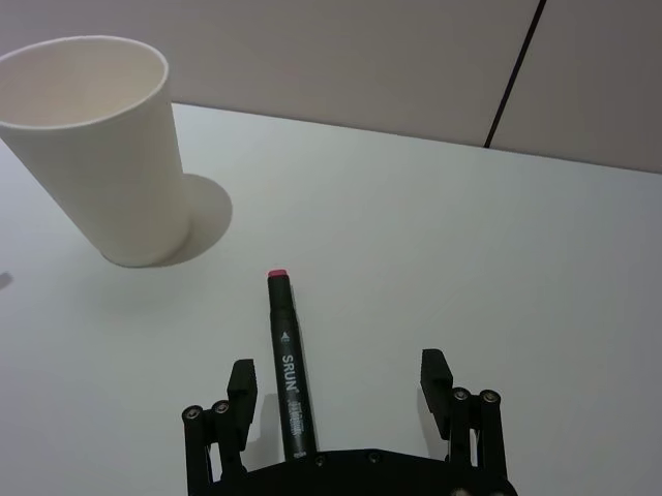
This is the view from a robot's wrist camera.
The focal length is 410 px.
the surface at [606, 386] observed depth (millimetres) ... 229
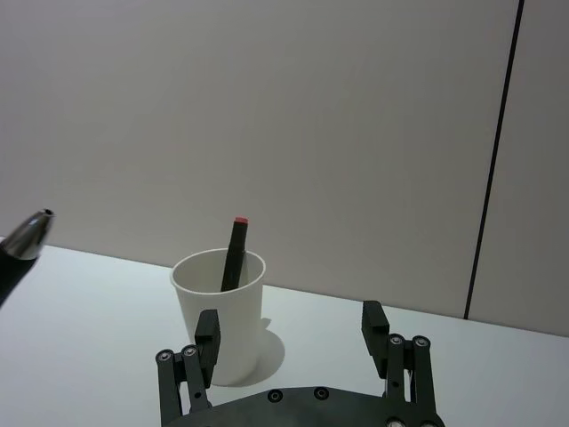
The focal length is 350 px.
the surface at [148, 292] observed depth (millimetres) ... 501
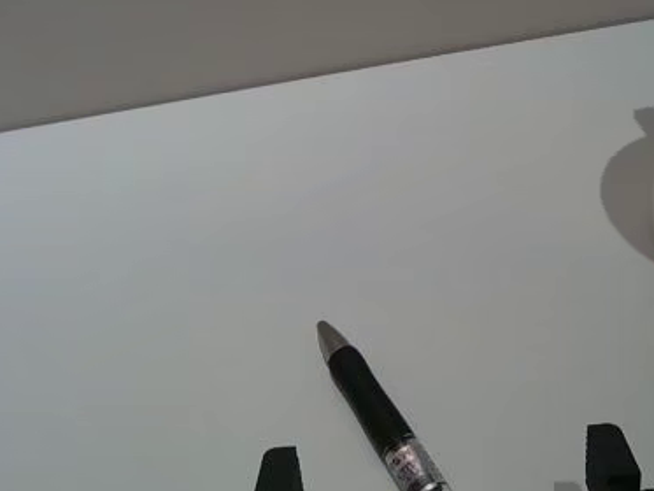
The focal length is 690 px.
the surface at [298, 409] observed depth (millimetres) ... 225
